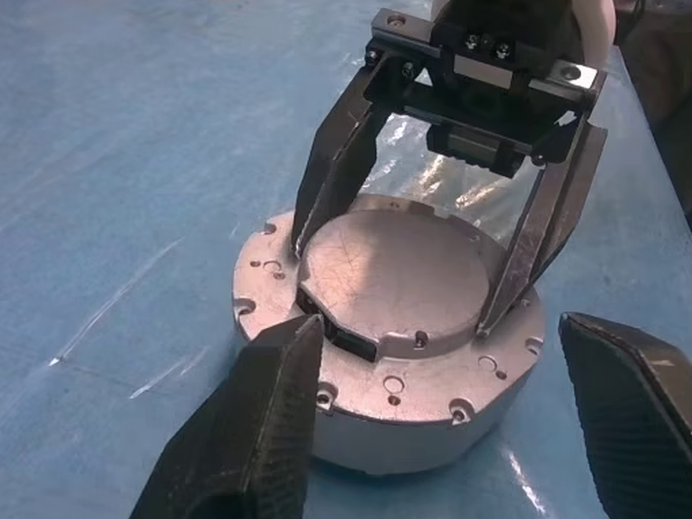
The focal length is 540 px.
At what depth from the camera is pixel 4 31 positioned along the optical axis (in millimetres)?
333

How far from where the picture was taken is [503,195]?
277 millimetres

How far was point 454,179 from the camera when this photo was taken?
0.28 meters

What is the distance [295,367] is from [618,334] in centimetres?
5.2

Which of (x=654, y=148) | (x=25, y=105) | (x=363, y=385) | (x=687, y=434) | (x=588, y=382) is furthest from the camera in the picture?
(x=654, y=148)

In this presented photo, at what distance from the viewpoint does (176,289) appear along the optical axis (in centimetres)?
19.9

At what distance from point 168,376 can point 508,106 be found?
141 millimetres

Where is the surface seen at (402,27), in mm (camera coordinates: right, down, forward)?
(18, -71, 165)

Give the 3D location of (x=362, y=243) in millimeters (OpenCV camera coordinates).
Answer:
(5, -5, 161)

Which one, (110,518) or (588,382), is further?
(110,518)

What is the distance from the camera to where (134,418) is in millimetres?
158

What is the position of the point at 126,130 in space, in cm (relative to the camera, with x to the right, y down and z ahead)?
(-10.8, -6.4, 27.3)

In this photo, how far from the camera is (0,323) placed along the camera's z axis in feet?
0.58

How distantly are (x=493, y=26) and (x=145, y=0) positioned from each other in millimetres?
335

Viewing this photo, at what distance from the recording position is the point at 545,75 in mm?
153

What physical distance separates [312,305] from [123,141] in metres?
0.17

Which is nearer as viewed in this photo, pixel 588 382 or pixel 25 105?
pixel 588 382

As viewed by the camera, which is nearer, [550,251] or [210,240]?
[550,251]

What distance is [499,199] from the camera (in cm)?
27.4

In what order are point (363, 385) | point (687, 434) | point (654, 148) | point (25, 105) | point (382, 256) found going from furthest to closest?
point (654, 148)
point (25, 105)
point (382, 256)
point (363, 385)
point (687, 434)

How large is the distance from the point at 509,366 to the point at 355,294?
0.153 feet

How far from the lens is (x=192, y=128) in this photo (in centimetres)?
28.3

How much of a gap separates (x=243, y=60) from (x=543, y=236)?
269mm
